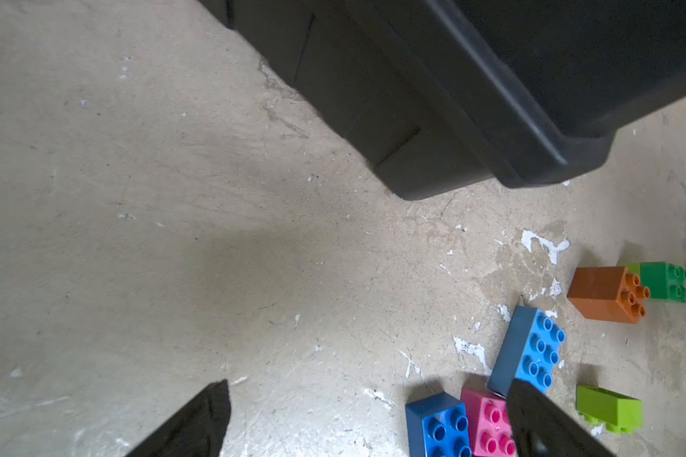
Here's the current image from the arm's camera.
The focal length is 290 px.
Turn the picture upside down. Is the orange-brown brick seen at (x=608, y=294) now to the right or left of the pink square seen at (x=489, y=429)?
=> Left
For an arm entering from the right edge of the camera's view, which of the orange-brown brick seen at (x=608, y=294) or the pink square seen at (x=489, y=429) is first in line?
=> The orange-brown brick
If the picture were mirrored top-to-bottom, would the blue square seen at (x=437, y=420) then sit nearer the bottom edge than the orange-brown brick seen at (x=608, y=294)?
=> No
